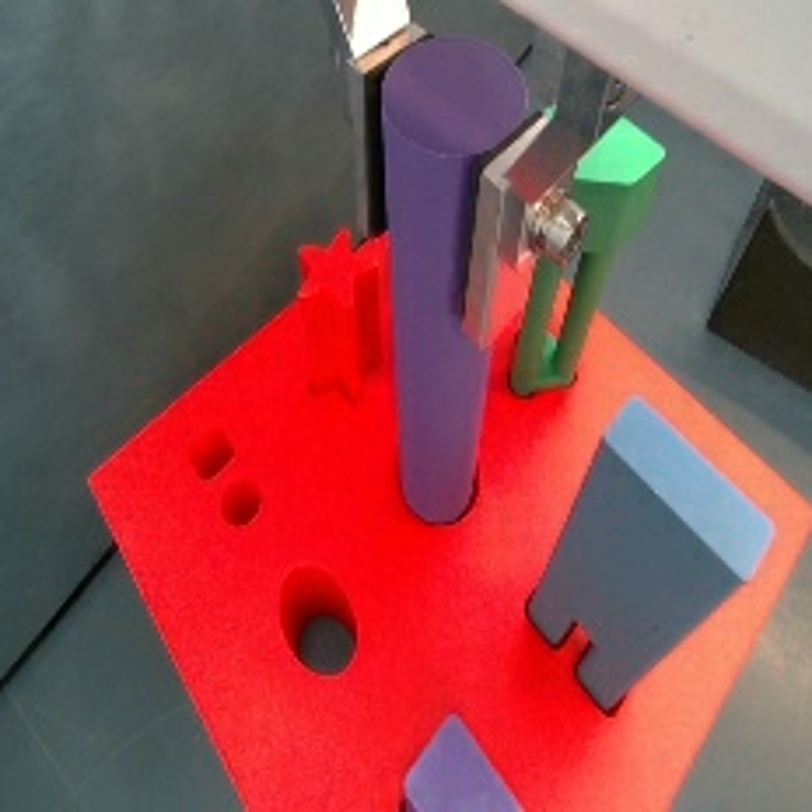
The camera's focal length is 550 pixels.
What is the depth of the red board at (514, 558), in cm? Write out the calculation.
Physical size ≈ 28.0 cm
Opposite edges: (127, 558), (796, 558)
Size in the image = 796 - 127 = 669 px
Depth = focal length × physical size / size in the image = 550 × 28.0 / 669 = 23.0 cm
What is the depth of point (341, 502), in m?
0.240
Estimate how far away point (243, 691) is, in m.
0.204
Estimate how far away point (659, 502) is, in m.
0.131
